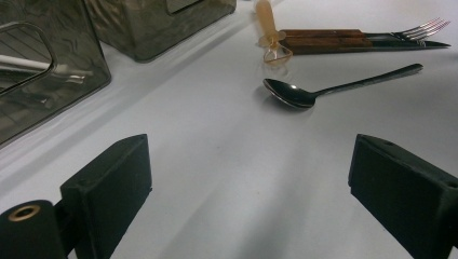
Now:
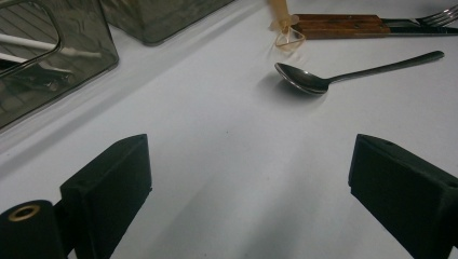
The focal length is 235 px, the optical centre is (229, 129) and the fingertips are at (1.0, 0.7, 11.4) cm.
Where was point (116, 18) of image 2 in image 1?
[107, 36]
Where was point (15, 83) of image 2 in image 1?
[11, 102]
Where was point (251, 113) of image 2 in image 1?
[241, 128]
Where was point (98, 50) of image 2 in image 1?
[91, 68]
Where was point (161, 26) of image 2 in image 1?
[152, 43]
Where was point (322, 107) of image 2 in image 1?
[310, 120]
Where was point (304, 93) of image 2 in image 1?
[291, 107]
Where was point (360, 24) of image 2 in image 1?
[343, 38]
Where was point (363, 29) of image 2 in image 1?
[347, 43]
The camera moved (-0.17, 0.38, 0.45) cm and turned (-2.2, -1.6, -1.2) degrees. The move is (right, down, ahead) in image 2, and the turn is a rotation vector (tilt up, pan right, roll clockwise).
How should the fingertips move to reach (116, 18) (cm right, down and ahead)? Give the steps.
Match in image 1: (107, 36)
Lens distortion: small
Without the rotation = (107, 36) rotated by (2.2, 1.6, 1.2) degrees = (115, 24)
Parallax in y = 24 - 18 = 6 px, too small to triangulate
Estimated depth ≈ 20.5 cm
Right of the camera ≈ -10.0 cm
Down from the camera ≈ -9.8 cm
From the fingertips = (right, down, depth) - fingertips = (-10.0, -9.8, 20.5) - (1.0, 0.7, 11.4) = (-11.0, -10.5, 9.1) cm
Is that point where the fingertips would close? no
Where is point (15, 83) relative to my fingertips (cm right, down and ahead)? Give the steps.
Match in image 1: (11, 102)
Lens distortion: small
Without the rotation = (11, 102) rotated by (2.2, 1.6, 1.2) degrees = (22, 89)
Parallax in x = 22 - 15 = 7 px, too small to triangulate
Estimated depth ≈ 13.4 cm
Right of the camera = (x - centre x) × depth / focal length = (15 - 229) × 13.4 / 235 = -12.2 cm
Down from the camera = (y - centre y) × depth / focal length = (83 - 129) × 13.4 / 235 = -2.6 cm
From the fingertips = (right, down, depth) - fingertips = (-12.2, -2.6, 13.4) - (1.0, 0.7, 11.4) = (-13.2, -3.3, 2.0) cm
Is that point where the fingertips would close? no
